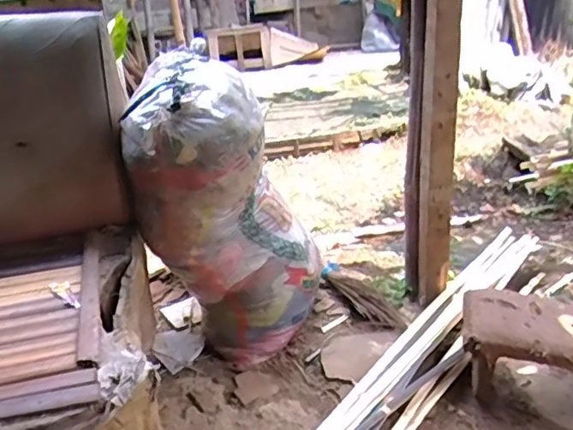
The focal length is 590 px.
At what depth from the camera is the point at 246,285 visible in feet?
4.343

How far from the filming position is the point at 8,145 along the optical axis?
1112 millimetres

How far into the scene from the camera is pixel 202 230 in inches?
47.65

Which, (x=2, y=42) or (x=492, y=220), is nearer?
(x=2, y=42)

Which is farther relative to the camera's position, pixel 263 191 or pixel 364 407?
pixel 263 191

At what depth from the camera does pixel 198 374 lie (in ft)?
4.363

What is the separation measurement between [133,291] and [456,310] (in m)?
0.767

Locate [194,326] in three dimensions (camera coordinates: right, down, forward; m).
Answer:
(-0.226, 0.275, 1.453)

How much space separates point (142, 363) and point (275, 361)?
0.609 meters

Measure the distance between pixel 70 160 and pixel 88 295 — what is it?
0.317m

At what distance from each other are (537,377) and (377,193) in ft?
5.359

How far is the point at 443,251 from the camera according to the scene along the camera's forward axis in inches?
58.08

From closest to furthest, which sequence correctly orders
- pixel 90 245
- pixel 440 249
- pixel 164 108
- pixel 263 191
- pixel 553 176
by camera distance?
pixel 164 108 < pixel 90 245 < pixel 263 191 < pixel 440 249 < pixel 553 176

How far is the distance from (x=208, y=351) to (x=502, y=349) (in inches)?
25.23

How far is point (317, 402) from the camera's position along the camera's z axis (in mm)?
1245

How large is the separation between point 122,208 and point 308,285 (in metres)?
0.460

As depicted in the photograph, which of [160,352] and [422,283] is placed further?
[422,283]

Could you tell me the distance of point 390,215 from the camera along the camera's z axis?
8.955 feet

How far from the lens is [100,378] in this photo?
758mm

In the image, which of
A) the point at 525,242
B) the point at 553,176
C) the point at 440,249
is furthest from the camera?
the point at 553,176

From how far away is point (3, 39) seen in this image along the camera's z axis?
108.0cm

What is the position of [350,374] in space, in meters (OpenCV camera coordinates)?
(0.142, 0.352, 1.302)

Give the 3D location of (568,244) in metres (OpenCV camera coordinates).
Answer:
(0.974, 0.102, 2.041)
